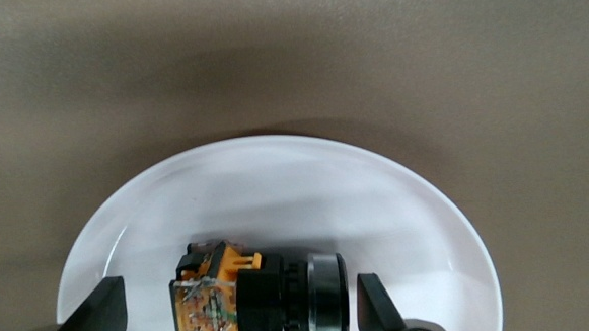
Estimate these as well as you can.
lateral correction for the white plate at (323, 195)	Right.
